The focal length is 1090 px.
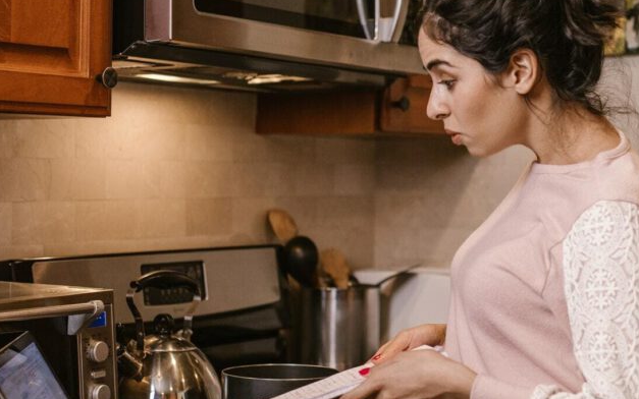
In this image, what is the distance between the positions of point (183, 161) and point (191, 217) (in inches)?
5.0

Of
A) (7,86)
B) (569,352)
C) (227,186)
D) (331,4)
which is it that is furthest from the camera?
(227,186)

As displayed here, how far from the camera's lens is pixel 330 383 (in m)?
1.46

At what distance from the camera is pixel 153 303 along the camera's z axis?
7.20 feet

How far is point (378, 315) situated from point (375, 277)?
12cm

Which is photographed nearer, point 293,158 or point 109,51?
point 109,51

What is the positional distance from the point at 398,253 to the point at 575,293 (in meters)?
1.69

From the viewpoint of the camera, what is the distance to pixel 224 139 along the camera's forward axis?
99.4 inches

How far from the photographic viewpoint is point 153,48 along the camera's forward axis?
5.99 feet

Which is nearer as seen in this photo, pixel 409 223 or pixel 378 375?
pixel 378 375

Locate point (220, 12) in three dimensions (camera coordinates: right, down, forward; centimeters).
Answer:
(-17, -31, 187)

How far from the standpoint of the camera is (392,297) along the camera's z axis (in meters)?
2.77

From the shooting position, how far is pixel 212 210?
2497mm

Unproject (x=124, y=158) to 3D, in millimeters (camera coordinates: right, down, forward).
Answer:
(-401, -85, 2292)

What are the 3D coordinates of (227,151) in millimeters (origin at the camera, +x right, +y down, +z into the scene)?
(-210, -111, 2534)

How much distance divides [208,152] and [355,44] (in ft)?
1.67

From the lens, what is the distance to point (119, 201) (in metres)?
2.28

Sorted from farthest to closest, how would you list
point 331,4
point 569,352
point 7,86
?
point 331,4 → point 7,86 → point 569,352

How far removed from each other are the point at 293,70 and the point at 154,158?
1.45ft

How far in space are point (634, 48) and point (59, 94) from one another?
4.68ft

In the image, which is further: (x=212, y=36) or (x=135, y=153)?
(x=135, y=153)

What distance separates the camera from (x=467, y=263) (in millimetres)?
1407

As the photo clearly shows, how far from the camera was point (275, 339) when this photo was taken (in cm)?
251
